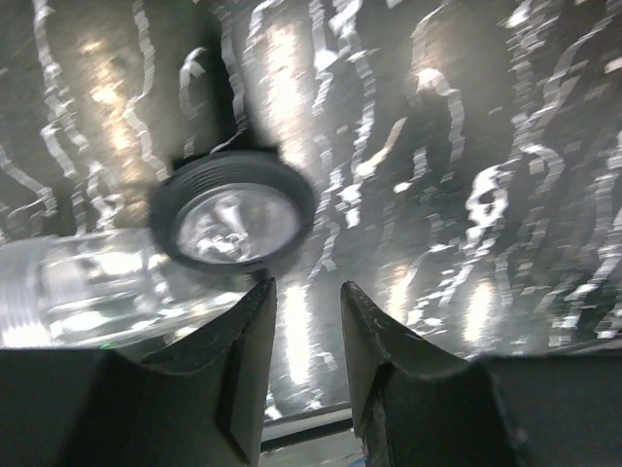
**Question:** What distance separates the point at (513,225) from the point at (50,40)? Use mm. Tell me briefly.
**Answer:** The point at (513,225) and the point at (50,40) are 270 mm apart.

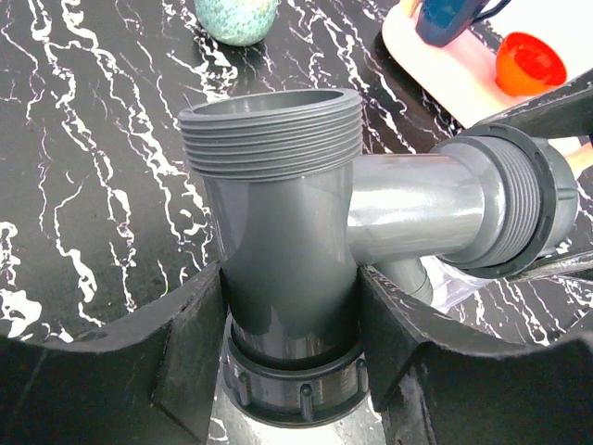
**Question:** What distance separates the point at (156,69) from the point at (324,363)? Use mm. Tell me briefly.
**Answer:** The point at (156,69) and the point at (324,363) are 443 mm apart.

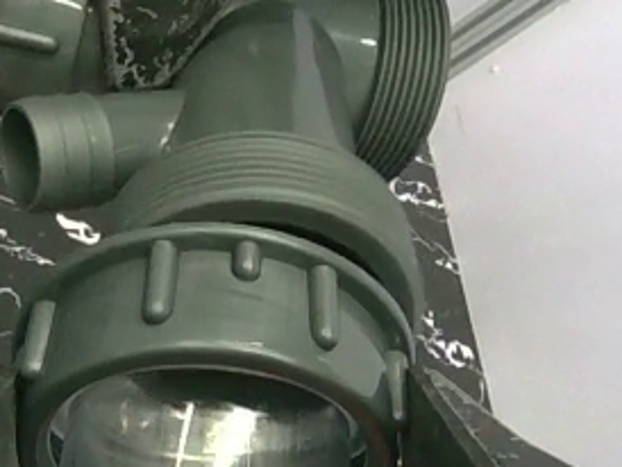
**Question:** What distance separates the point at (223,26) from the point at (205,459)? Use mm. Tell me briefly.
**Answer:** The point at (223,26) and the point at (205,459) are 106 mm apart.

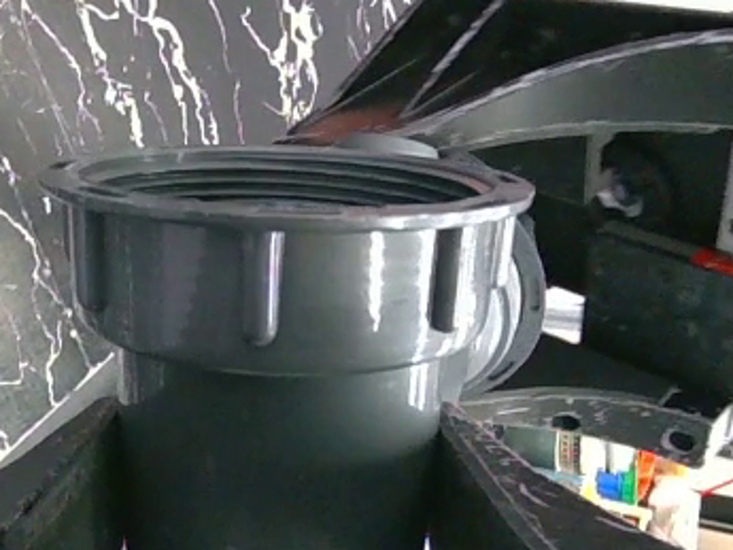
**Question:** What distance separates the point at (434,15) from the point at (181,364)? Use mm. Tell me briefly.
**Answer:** The point at (434,15) and the point at (181,364) are 161 mm apart.

